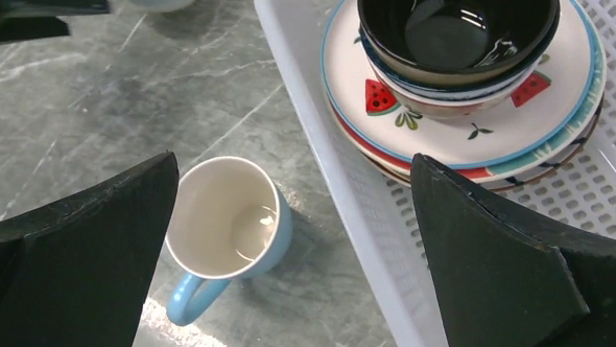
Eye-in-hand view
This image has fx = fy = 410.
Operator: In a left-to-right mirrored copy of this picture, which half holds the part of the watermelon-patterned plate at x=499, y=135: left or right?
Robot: Left
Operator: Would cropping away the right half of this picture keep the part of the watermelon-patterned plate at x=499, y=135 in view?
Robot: No
